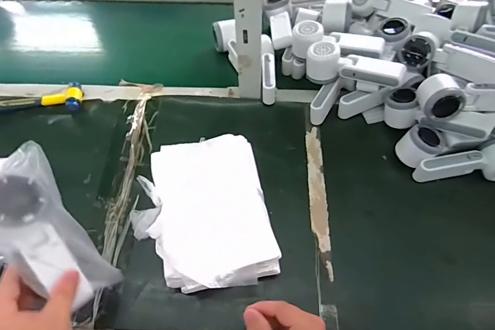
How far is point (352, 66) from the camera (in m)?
0.553
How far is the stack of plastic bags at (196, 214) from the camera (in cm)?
48.8
